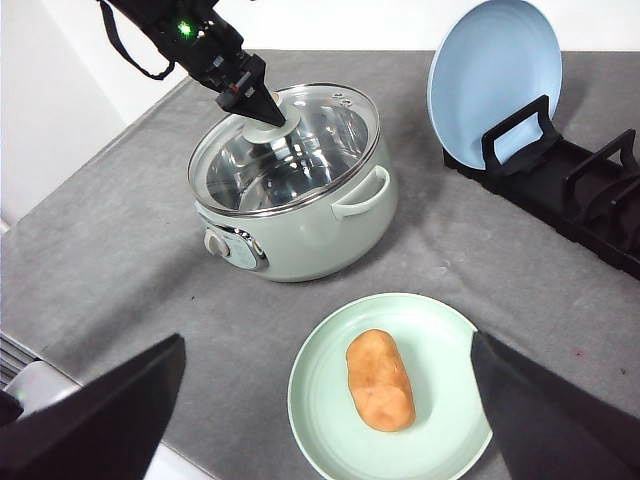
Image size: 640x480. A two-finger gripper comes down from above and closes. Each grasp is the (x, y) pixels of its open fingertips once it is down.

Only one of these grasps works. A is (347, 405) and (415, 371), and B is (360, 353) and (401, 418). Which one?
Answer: A

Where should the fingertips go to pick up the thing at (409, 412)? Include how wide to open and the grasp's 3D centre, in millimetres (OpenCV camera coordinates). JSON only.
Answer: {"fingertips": [[341, 393], [419, 374]], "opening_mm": 76, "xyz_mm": [49, 138, 430]}

